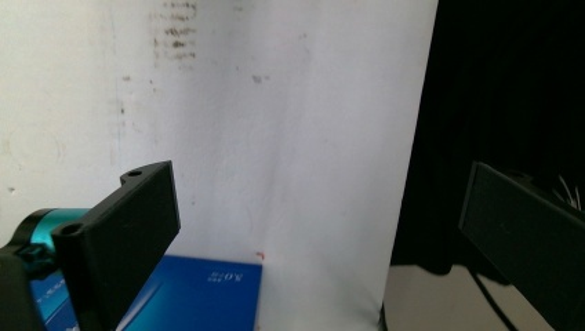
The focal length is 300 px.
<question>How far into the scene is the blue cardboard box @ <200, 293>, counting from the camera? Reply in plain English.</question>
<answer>Depth: 0.274 m.</answer>
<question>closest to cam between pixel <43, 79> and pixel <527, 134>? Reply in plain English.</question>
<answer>That would be pixel <43, 79>.</answer>
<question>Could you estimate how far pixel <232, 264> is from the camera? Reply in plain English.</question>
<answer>The camera is 0.327 m from pixel <232, 264>.</answer>
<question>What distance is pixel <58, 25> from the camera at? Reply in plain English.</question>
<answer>0.277 m, roughly.</answer>
